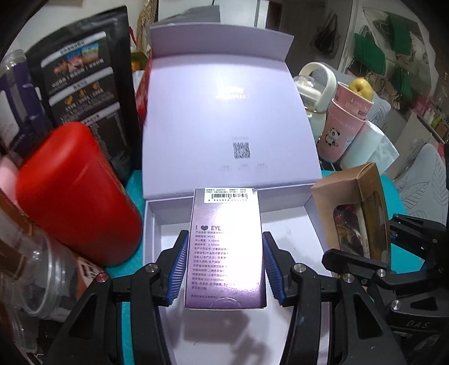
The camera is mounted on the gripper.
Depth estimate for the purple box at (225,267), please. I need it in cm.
Its depth is about 9.7 cm.

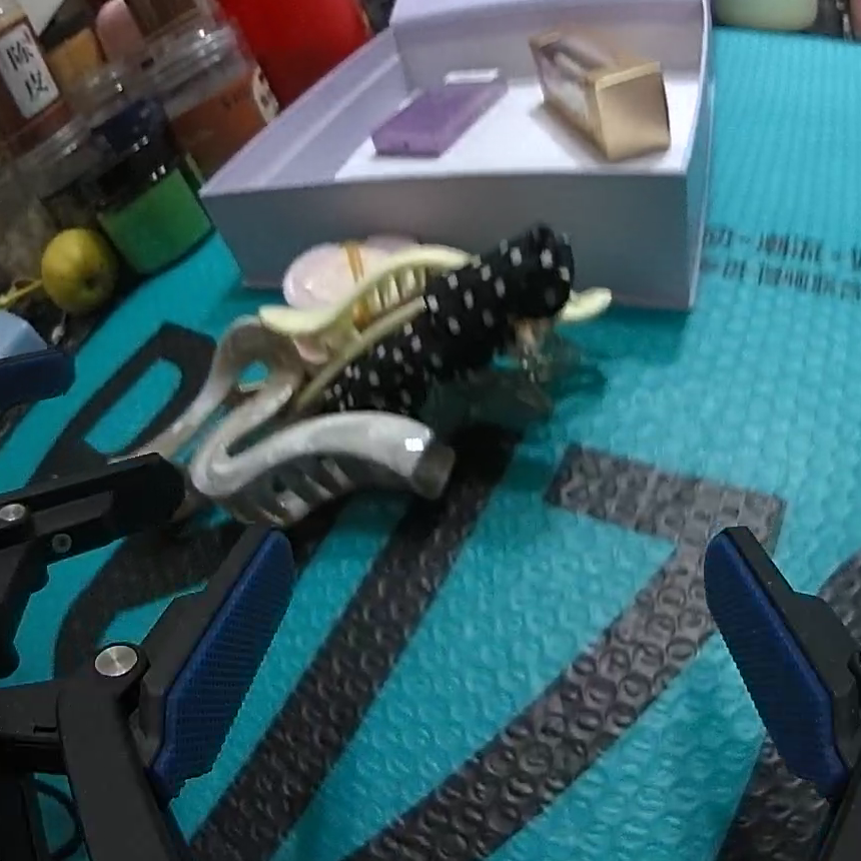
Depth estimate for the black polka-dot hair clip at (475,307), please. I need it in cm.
Its depth is about 15.9 cm.

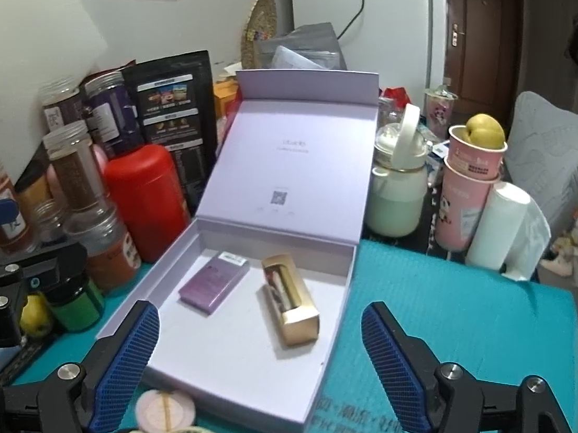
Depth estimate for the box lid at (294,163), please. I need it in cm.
Its depth is about 43.6 cm.

